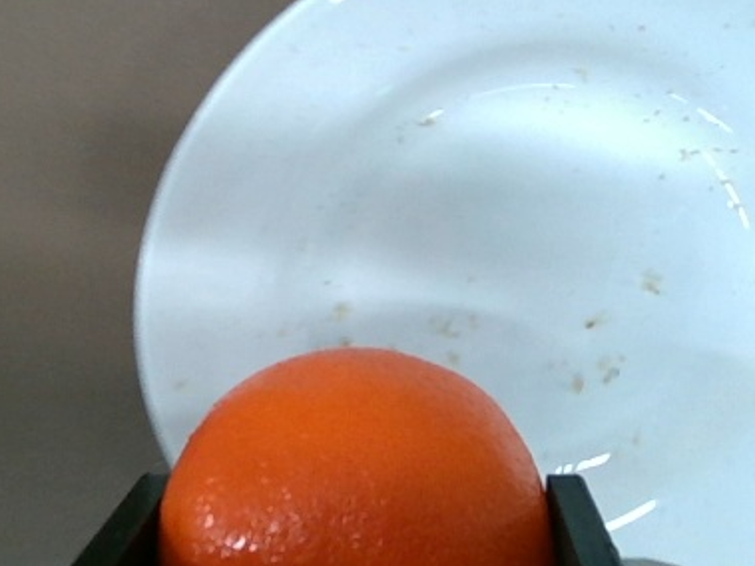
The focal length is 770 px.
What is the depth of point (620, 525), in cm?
26.2
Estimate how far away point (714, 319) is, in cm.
24.9
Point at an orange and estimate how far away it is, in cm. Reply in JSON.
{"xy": [357, 521], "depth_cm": 11.7}
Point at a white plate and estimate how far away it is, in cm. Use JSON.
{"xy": [578, 154], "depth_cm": 23.0}
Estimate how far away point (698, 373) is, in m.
0.26
